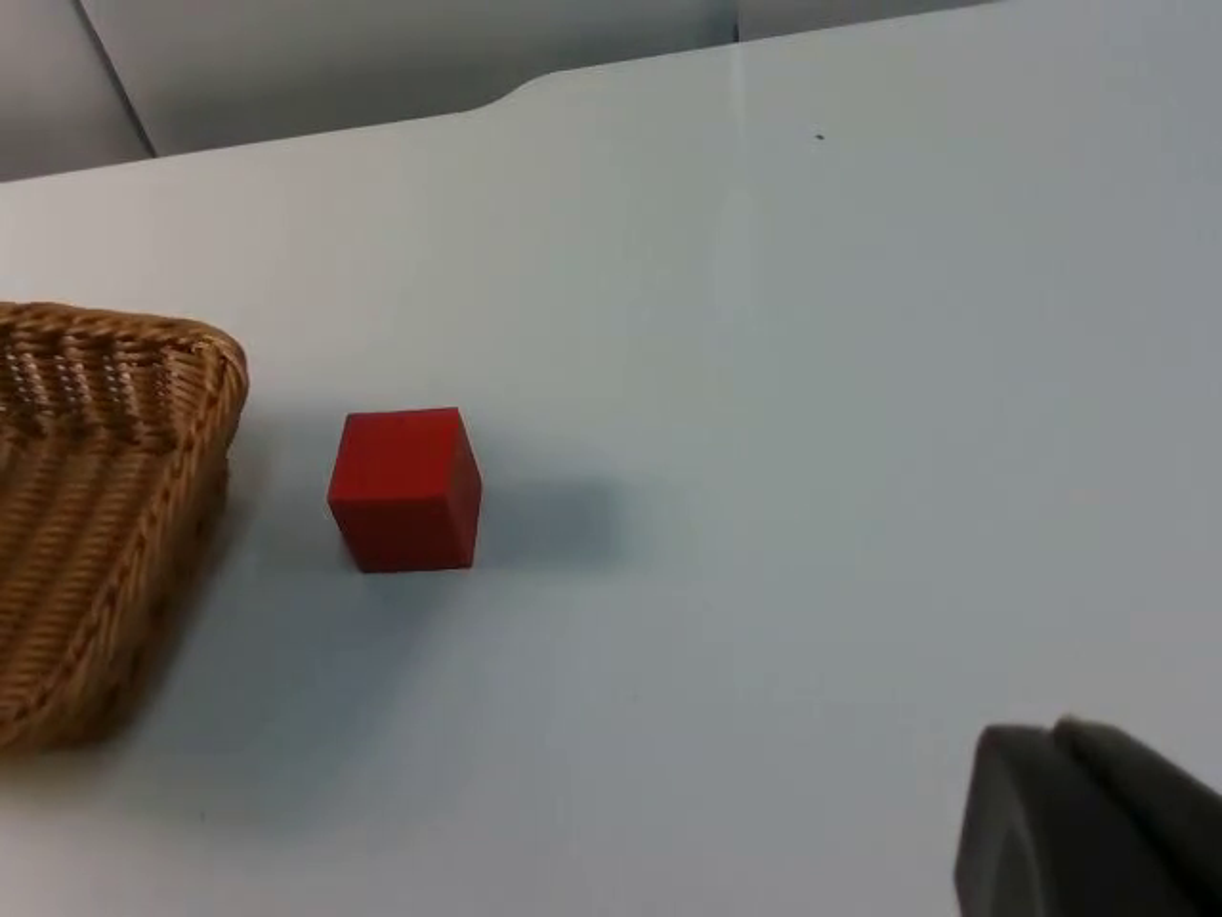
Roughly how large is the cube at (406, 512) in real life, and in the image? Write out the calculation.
Actual size ≈ 6.9 cm
Endpoints: (401, 412), (409, 572)
Size in pixels = √((409 − 401)² + (572 − 412)²) = 160 px
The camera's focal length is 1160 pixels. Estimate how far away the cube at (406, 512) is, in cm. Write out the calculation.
Distance from the camera = focal length × actual size / size in pixels = 1160 × 6.9 / 160 = 50.0 cm
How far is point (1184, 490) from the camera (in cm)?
48.1
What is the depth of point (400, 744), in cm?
45.1
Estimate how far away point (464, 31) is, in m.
0.765
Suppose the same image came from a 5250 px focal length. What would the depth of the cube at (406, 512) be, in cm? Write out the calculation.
Distance from the camera = focal length × actual size / size in pixels = 5250 × 6.9 / 160 = 226.4 cm
